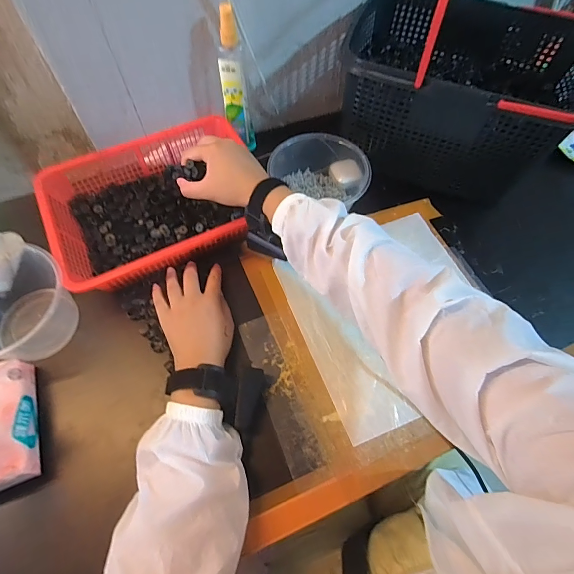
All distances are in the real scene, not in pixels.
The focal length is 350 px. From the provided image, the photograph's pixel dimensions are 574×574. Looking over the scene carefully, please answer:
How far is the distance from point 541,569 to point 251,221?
390 millimetres

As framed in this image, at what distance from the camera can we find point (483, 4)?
54.3 centimetres

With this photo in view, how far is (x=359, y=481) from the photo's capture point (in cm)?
39.3

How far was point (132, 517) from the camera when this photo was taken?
0.32 metres

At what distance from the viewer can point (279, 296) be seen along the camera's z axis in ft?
1.64

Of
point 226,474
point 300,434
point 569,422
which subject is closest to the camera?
point 569,422

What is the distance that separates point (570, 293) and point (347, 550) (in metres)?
0.48

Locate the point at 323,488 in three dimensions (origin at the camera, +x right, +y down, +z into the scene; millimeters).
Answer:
(41, 224, 390)

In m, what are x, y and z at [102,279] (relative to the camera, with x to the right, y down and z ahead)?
(-0.235, -0.010, 0.449)

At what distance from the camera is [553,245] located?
1.801 ft

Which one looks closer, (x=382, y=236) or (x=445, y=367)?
(x=445, y=367)

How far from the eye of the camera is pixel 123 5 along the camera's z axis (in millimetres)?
440

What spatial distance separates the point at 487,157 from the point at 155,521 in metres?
0.60

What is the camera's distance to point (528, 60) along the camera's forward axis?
567 mm

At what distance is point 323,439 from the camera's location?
41.3 cm

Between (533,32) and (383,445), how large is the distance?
0.64 metres

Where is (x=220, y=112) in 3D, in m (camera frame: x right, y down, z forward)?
(-0.113, -0.295, 0.594)

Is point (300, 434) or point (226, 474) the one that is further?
point (300, 434)

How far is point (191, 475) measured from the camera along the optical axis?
0.33 metres

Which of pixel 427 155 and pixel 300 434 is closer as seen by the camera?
pixel 300 434

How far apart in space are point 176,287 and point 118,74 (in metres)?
0.32

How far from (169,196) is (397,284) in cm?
39.0

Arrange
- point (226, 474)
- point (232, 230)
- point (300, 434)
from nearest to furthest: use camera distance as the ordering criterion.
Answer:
point (226, 474) → point (300, 434) → point (232, 230)
